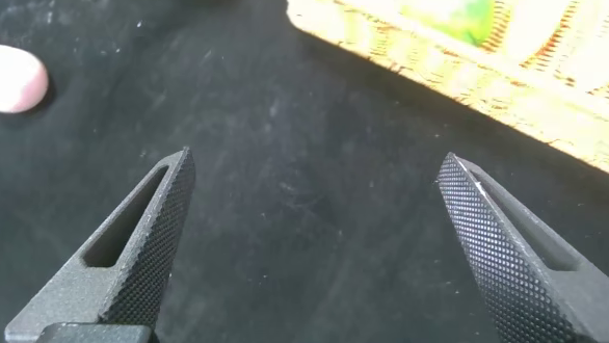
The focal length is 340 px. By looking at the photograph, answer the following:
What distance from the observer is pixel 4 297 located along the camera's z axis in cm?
30.8

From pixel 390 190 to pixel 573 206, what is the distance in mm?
142

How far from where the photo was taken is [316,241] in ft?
0.95

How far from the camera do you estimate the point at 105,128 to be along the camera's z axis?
34.0 cm

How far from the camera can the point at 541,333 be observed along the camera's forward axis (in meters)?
0.08

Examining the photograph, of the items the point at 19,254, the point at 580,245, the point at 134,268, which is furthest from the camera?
the point at 19,254

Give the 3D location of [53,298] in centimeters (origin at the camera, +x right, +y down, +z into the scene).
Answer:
(-5.5, 2.8, 7.0)

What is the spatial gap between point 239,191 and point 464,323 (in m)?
0.21

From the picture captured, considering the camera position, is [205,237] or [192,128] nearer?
[205,237]

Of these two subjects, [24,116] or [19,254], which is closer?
[19,254]

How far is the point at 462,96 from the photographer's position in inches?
11.52

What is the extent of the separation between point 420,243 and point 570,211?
11.9 centimetres

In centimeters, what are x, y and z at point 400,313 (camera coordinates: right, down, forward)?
(7.6, 11.3, 26.7)

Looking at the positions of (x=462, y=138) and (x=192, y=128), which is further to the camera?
(x=192, y=128)

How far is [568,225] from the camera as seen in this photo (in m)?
0.27

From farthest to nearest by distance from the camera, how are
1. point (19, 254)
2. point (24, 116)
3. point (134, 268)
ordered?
point (24, 116), point (19, 254), point (134, 268)

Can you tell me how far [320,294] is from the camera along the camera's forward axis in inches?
10.94

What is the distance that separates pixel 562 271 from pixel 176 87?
1.121ft

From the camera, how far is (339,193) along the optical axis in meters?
0.30

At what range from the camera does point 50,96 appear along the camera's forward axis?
0.36 m

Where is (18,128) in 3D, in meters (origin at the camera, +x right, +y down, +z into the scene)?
(-0.311, -0.047, 0.352)

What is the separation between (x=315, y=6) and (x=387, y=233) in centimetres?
20.5

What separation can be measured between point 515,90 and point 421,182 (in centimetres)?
9.6
